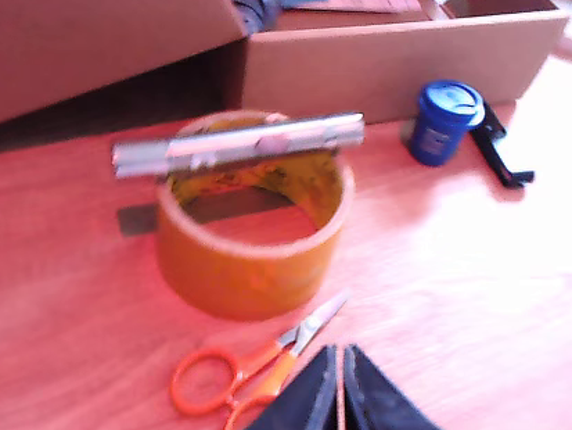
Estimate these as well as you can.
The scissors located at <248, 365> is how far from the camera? 0.26 meters
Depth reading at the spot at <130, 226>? 0.31 meters
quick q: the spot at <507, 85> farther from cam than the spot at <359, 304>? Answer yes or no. Yes
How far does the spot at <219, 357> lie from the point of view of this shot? 0.27 meters
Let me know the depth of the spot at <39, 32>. 0.27 meters
